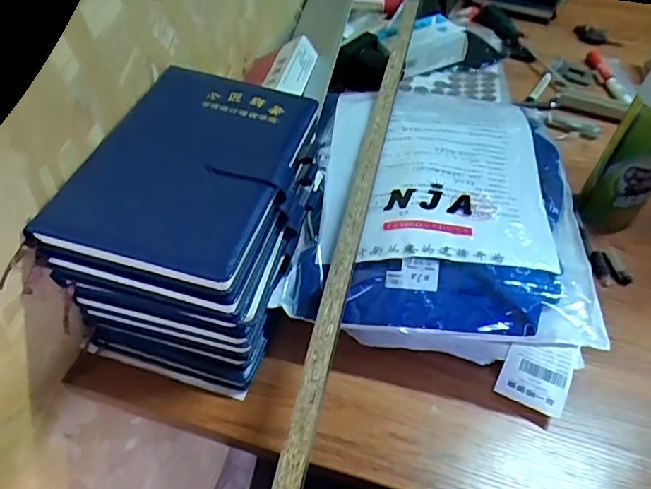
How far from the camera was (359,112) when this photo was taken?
597 millimetres

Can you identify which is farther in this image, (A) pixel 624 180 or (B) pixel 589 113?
(B) pixel 589 113

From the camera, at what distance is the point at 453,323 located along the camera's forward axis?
0.435 metres

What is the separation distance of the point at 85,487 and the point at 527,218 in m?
0.497

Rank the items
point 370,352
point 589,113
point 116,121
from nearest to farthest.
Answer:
point 116,121, point 370,352, point 589,113

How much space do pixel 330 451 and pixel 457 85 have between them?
52.1 centimetres

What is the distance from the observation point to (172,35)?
1.595 ft

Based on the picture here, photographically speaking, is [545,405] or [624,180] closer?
[545,405]

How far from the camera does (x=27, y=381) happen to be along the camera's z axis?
0.410m

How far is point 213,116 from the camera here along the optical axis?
43.9 cm

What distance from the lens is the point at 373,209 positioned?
1.643 ft

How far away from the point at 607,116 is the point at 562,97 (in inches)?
2.56

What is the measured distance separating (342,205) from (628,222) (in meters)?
0.331

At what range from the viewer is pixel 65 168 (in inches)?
15.30

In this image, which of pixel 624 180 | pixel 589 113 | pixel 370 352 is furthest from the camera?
pixel 589 113

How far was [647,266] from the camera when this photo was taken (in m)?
0.581

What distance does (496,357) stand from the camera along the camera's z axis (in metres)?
0.487

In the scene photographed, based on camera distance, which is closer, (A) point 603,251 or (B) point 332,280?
(B) point 332,280

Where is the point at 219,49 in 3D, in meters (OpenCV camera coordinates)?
(-0.115, -0.211, 0.590)

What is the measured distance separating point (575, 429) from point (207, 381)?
31.0 centimetres

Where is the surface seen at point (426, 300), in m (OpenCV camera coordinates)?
(0.083, 0.046, 0.445)

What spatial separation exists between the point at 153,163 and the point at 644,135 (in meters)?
0.489

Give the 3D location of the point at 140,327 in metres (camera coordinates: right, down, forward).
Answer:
(-0.148, 0.067, 0.438)
